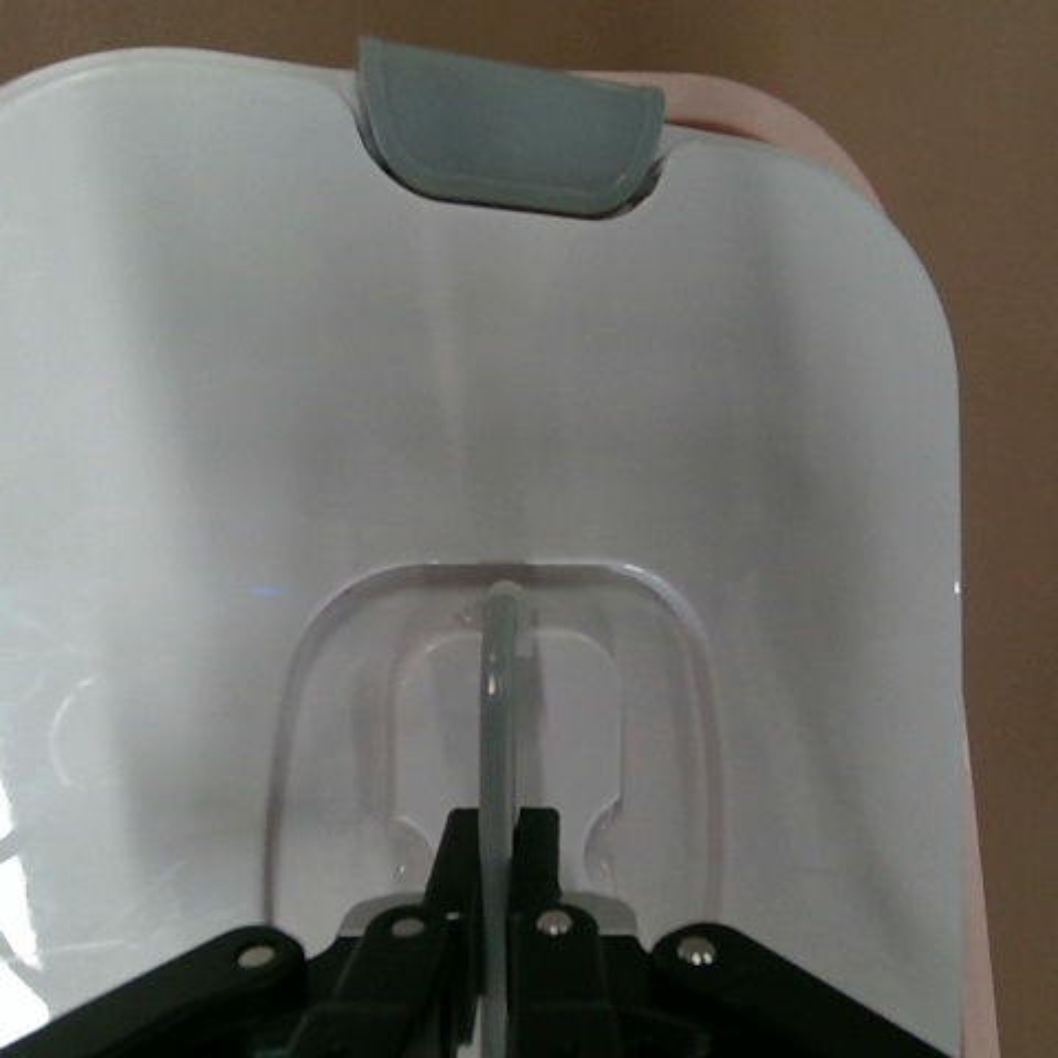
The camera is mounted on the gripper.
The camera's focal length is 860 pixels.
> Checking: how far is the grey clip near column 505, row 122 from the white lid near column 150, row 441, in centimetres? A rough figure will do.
11 centimetres
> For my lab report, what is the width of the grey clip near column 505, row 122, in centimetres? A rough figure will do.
3 centimetres
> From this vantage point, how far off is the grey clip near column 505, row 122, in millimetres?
193 millimetres
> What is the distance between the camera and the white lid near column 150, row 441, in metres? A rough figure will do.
0.19 metres
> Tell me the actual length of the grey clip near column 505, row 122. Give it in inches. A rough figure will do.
3 inches
